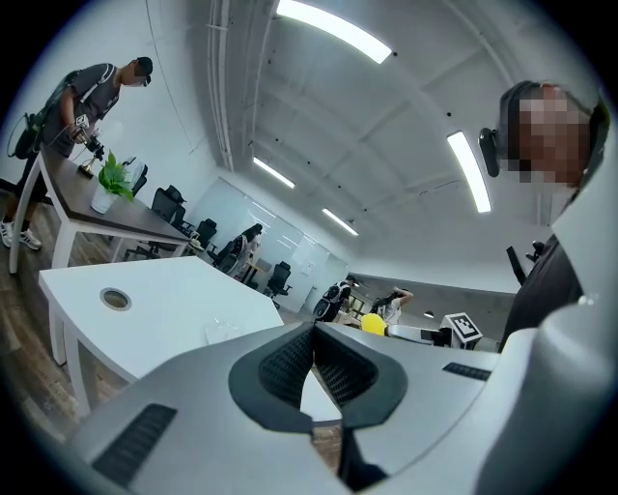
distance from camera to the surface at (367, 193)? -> 3.849 m
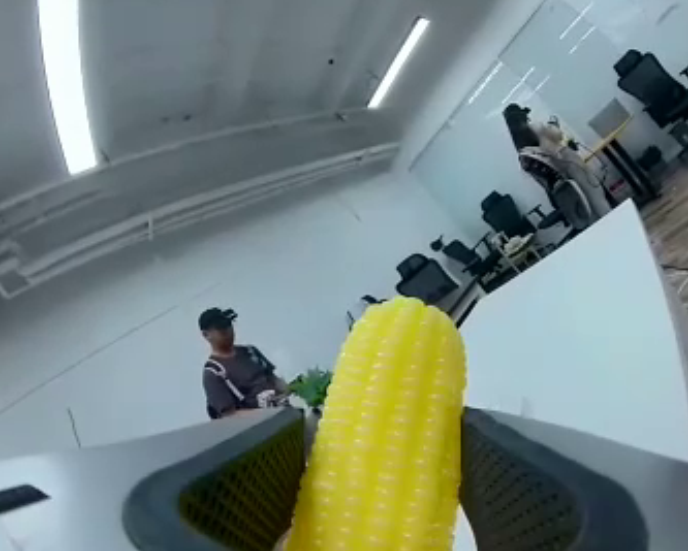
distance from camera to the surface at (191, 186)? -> 3.478 m
